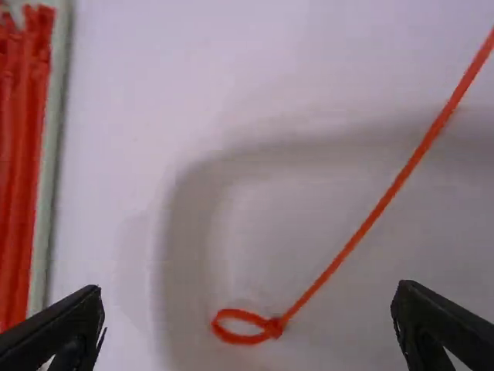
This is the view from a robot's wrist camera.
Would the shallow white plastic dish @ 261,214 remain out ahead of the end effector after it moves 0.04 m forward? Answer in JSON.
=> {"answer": true}
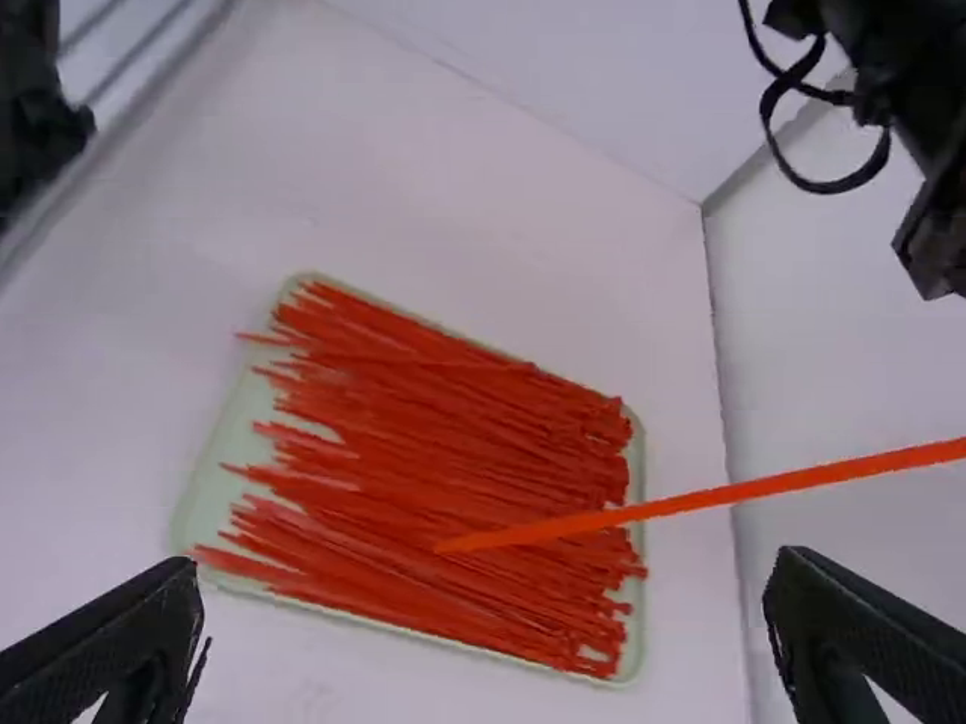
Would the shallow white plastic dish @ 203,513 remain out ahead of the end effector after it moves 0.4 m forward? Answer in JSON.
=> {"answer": false}
